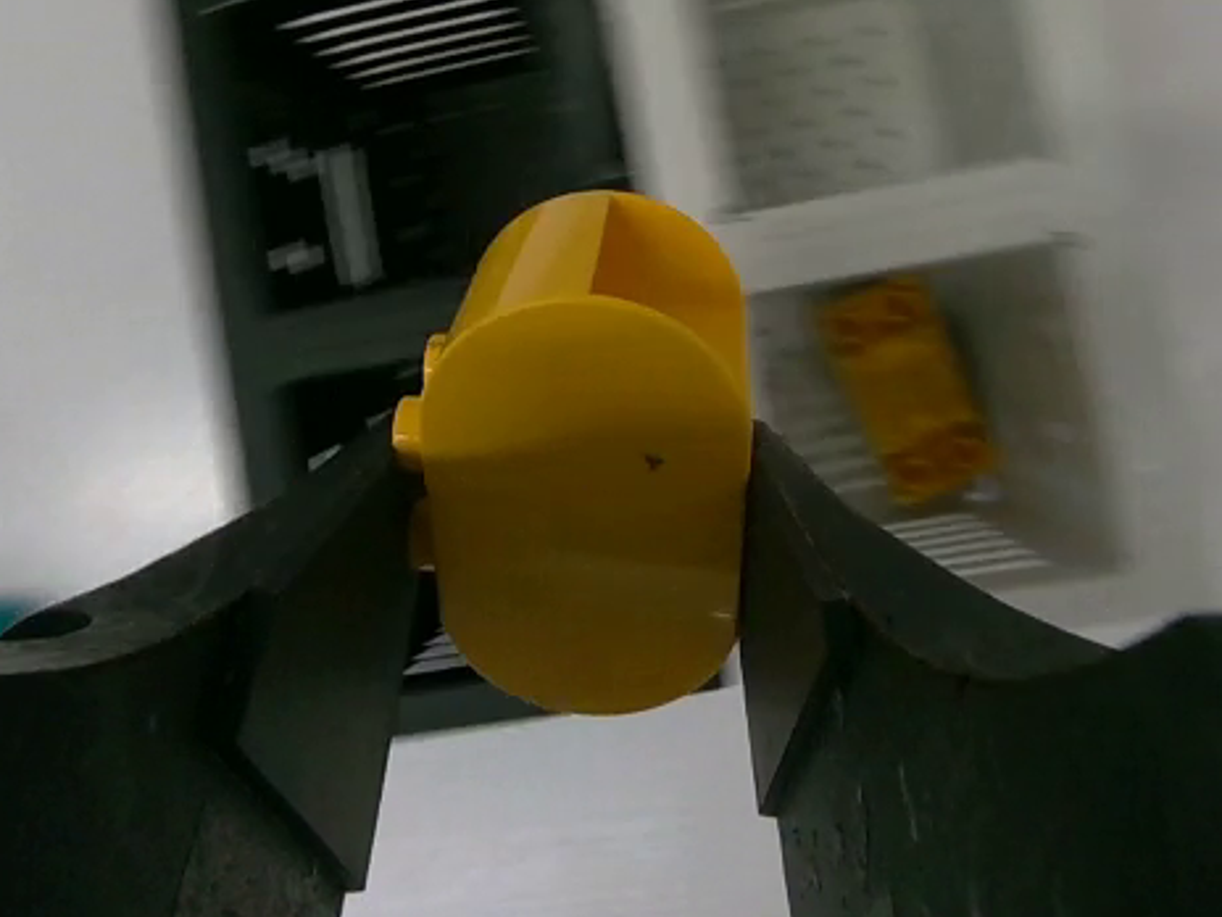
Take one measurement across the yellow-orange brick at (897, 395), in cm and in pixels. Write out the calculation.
Physical size: about 3.6 cm
Edges: (855, 414), (964, 366)
Size in the image = sqrt((964 - 855)^2 + (414 - 366)^2) = 119 px
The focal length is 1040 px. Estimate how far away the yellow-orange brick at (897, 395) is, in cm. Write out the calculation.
Depth = focal length * physical size / size in the image = 1040 * 3.6 / 119 = 31.5 cm
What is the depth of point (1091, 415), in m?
0.249
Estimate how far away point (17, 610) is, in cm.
37.4
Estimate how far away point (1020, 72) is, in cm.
26.4
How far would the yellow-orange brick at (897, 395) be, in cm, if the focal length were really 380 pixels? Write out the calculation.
Depth = focal length * physical size / size in the image = 380 * 3.6 / 119 = 11.5 cm
